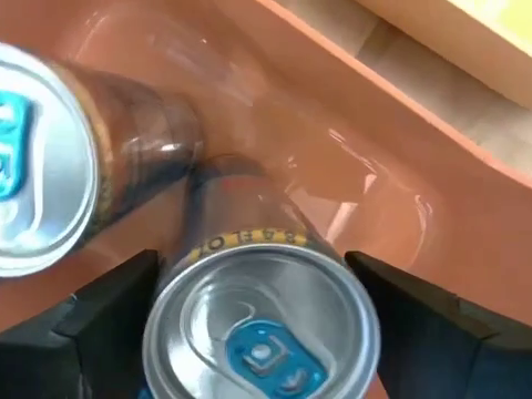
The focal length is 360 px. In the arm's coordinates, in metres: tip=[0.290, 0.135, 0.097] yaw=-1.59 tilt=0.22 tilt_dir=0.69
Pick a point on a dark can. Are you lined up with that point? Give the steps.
Dark can: pixel (257, 321)
Where the gripper would land: (253, 265)
Gap right in the picture ≈ 0.003 m
Gap up in the picture ≈ 0.001 m
Picture right, in the arm's axes = (cos(yaw), sin(yaw)) = (cos(-1.59), sin(-1.59)) = (-0.019, -1.000)
Picture up, in the arm's axes = (-sin(yaw), cos(yaw)) = (1.000, -0.019)
Move = gap right × picture right + gap up × picture up = 0.003 × (-0.019, -1.000) + 0.001 × (1.000, -0.019) = (0.001, -0.003) m
Target = tip + move = (0.290, 0.135) + (0.001, -0.003) = (0.291, 0.132) m
Length of the move = √(0.001² + (-0.003)²) = 0.003 m
Lined up (within 0.02 m)? 0.003 < 0.02, so yes
